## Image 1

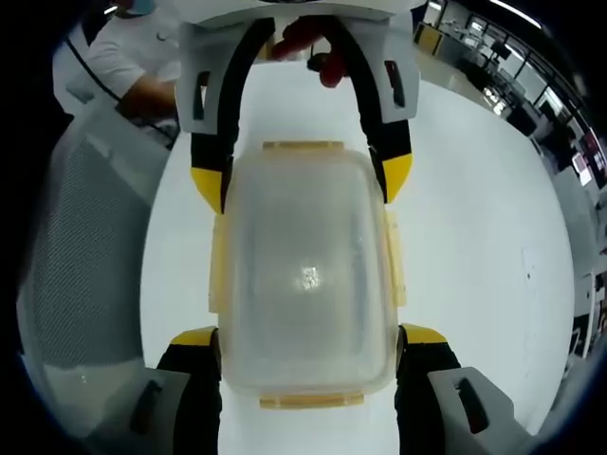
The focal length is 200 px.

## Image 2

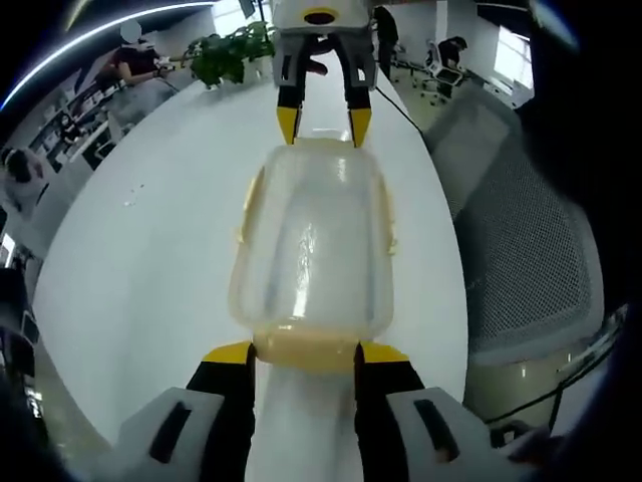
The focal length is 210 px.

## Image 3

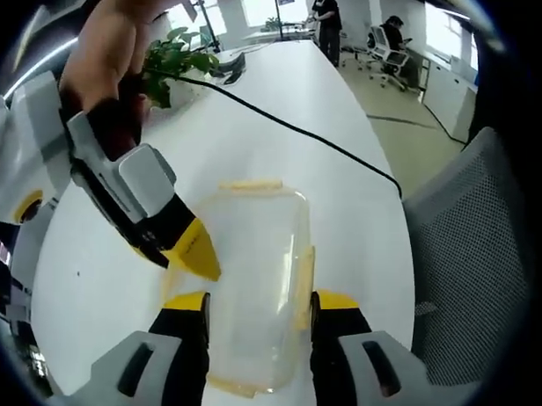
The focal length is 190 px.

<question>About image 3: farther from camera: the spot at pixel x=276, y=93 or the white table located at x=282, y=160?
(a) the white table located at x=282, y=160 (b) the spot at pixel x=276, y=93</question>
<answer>b</answer>
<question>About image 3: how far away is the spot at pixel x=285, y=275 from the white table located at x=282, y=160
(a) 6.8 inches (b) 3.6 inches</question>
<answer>a</answer>
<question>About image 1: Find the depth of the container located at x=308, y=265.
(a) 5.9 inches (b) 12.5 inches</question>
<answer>a</answer>
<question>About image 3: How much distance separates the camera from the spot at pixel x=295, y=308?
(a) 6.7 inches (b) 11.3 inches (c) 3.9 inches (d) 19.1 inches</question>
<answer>a</answer>
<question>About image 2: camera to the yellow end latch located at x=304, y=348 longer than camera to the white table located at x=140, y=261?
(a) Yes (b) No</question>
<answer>b</answer>
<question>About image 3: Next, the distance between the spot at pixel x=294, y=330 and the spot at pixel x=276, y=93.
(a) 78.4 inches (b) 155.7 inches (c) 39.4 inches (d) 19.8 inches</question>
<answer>d</answer>
